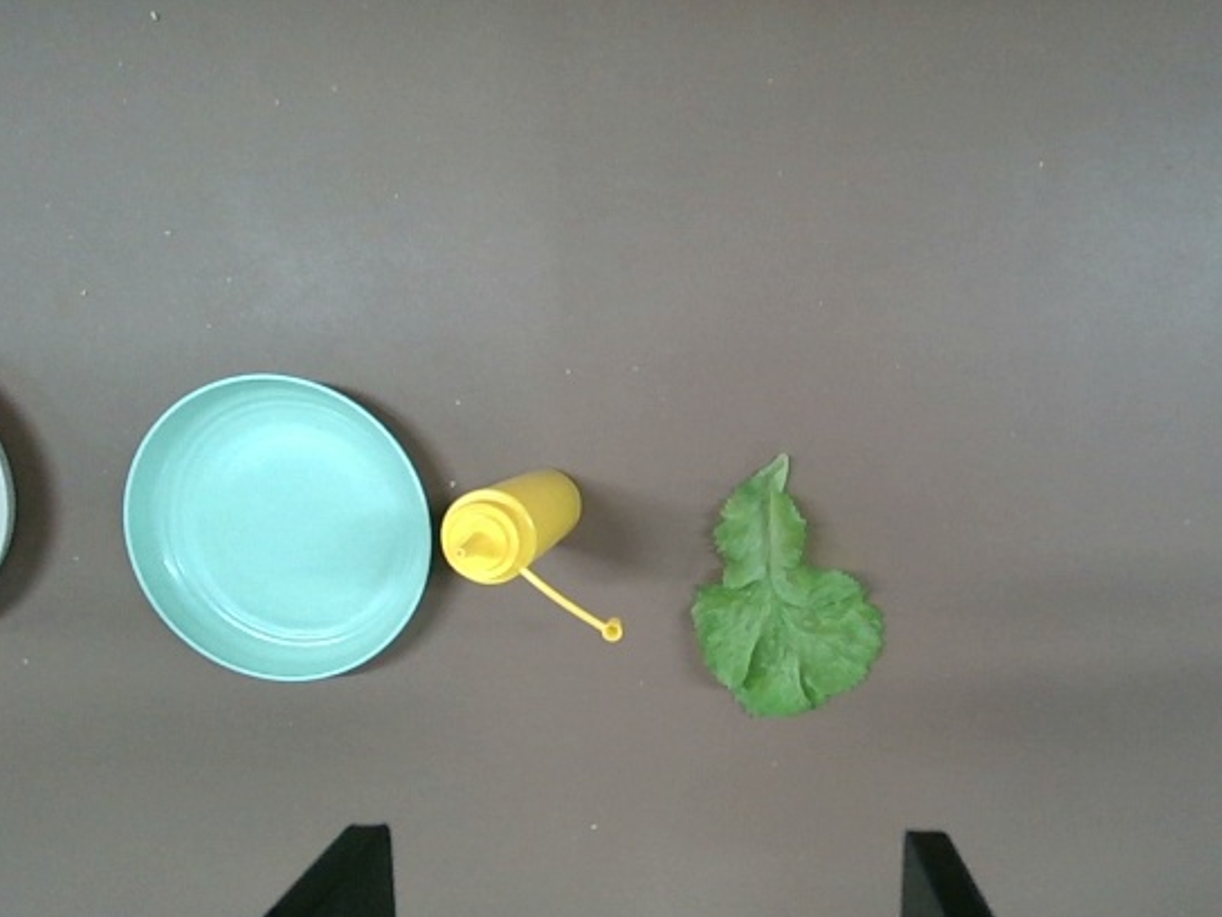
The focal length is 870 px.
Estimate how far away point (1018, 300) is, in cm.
53.5
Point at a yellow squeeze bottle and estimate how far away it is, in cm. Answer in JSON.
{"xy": [506, 524], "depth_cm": 41.8}
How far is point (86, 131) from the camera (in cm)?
53.5
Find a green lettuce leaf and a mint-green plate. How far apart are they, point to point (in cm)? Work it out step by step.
Green lettuce leaf: pixel (789, 630), depth: about 56.6 cm
Mint-green plate: pixel (275, 506), depth: about 56.5 cm
Offset in the image plane: about 34.5 cm
Depth offset = 56.6 - 56.5 = 0.1 cm
Total distance = sqrt(offset in the image plane^2 + depth offset^2) = sqrt(34.5^2 + 0.1^2) = 34.5 cm
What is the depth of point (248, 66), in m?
0.53
